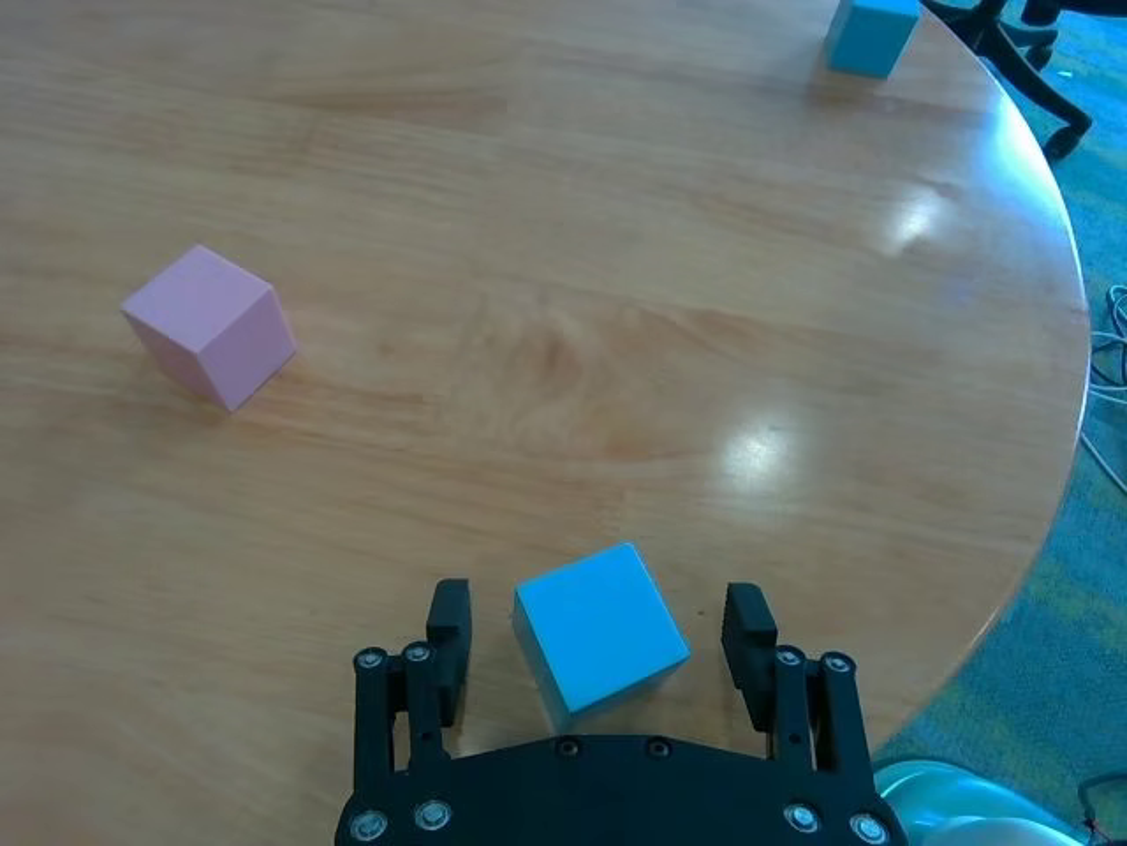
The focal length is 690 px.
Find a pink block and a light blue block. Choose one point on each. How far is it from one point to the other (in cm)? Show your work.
Pink block: at (205, 316), depth: about 19.1 cm
Light blue block: at (592, 624), depth: about 15.4 cm
Gap across the image: about 12.9 cm
Depth gap = 19.1 - 15.4 = 3.7 cm
Total distance = sqrt(gap across the image^2 + depth gap^2) = sqrt(12.9^2 + 3.7^2) = 13.4 cm
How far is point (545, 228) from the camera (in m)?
0.262
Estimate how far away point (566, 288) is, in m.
0.246
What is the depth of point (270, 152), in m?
0.273
